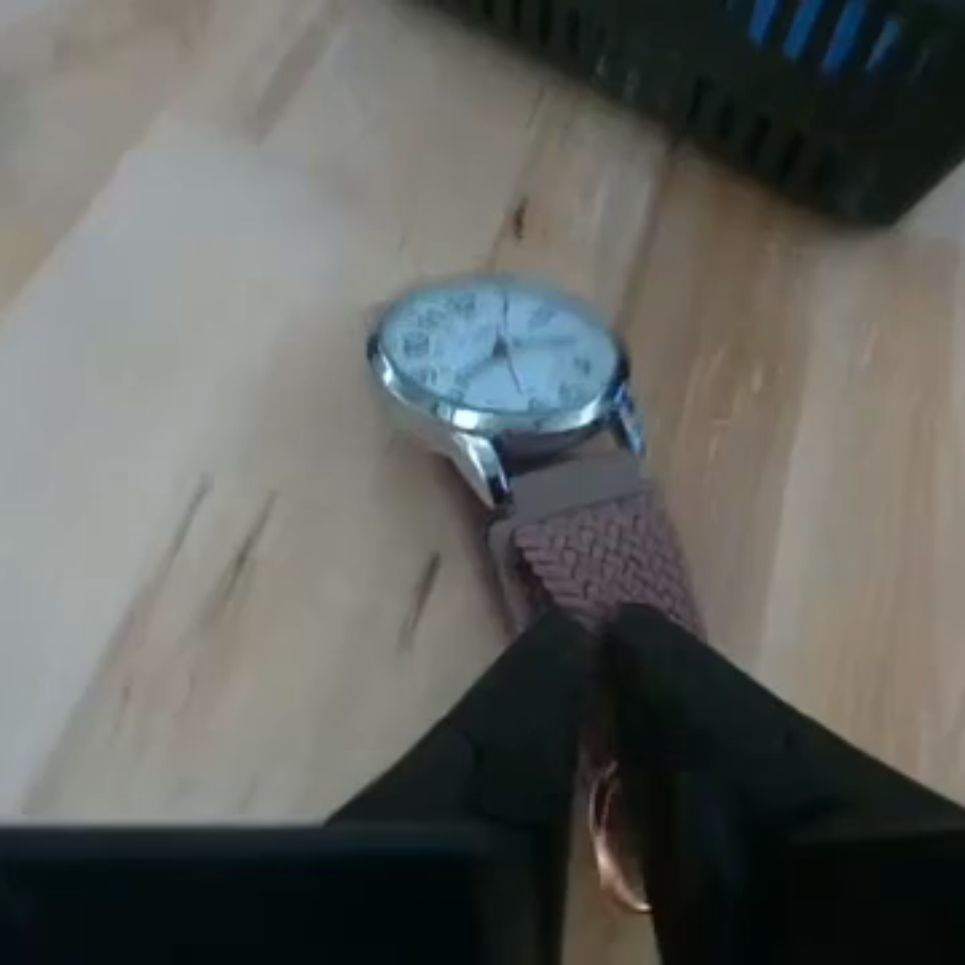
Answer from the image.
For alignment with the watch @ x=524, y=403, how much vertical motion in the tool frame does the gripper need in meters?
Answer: 0.026 m up
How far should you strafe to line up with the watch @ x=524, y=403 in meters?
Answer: 0.010 m left
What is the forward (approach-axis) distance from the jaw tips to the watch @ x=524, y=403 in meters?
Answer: 0.021 m
